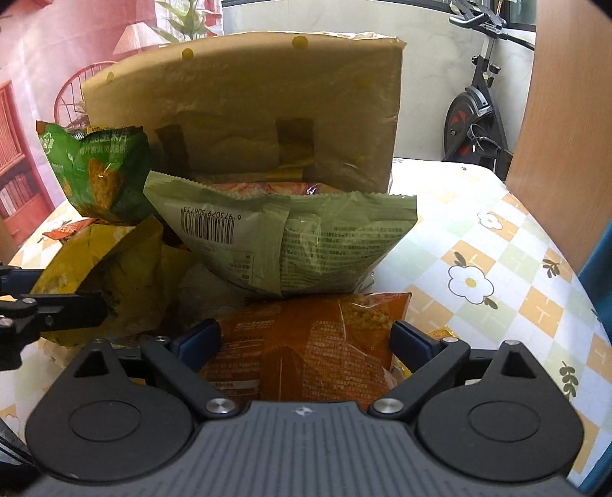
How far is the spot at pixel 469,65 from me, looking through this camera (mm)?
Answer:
1176
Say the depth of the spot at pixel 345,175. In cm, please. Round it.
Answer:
22
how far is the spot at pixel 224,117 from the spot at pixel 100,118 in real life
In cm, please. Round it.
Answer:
14
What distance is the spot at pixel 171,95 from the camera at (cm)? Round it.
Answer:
19
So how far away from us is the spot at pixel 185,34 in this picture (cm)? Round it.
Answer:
93
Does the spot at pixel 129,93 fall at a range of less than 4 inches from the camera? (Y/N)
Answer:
N
